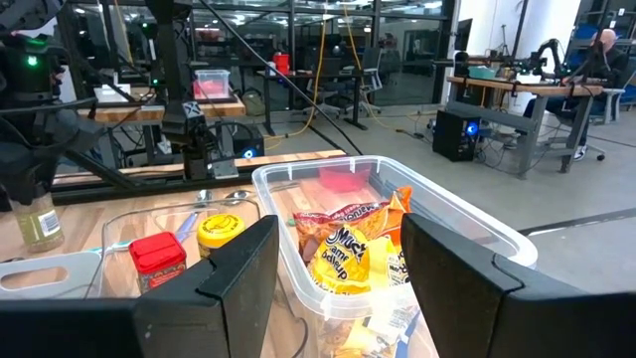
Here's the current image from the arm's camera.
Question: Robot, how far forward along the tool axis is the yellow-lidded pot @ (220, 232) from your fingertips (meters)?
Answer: 0.192 m.

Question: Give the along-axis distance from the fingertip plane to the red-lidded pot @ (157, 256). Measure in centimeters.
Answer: 19.2 cm.

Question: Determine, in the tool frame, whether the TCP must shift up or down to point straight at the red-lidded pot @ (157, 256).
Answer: Down.

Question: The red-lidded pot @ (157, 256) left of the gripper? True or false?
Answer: True.

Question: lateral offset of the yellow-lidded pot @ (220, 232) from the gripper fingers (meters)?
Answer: Left 0.108 m.

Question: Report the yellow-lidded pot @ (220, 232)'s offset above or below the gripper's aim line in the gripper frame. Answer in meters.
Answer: Down 0.110 m.

